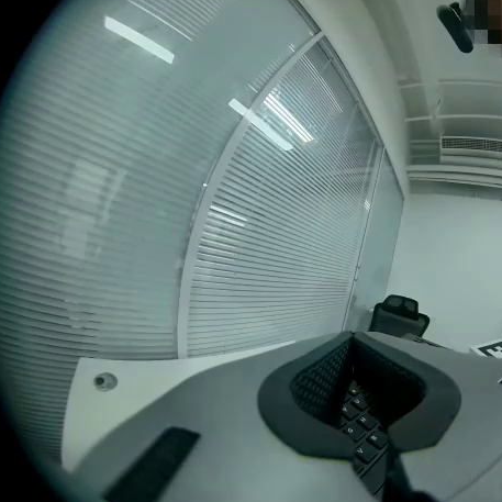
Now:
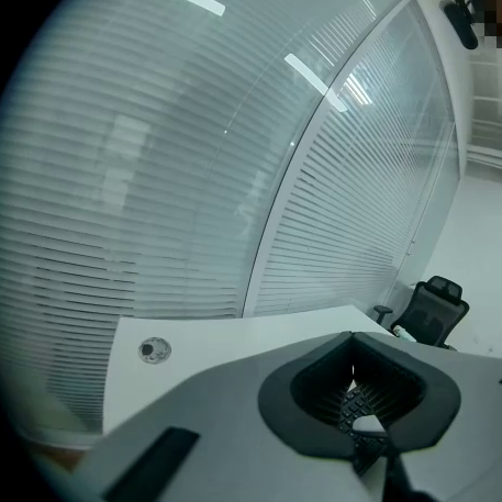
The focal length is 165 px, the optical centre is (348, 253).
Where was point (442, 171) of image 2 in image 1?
[378, 195]
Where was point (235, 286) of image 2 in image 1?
[167, 328]
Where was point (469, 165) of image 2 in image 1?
[412, 184]
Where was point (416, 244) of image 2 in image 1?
[365, 267]
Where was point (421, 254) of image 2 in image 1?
[375, 276]
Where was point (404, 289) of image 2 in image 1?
[362, 312]
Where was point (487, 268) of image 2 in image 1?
[445, 277]
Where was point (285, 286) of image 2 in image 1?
[214, 326]
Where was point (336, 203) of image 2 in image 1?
[253, 244]
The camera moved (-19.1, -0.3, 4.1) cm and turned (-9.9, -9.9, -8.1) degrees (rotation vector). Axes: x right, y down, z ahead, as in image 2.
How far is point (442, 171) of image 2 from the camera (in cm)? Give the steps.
Same point in image 1: (378, 195)
Lens distortion: too large to triangulate
Depth by eye ≈ 121.6 cm
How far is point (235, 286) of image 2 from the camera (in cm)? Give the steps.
Same point in image 1: (167, 328)
Lens distortion: too large to triangulate
Depth by eye ≈ 39.2 cm
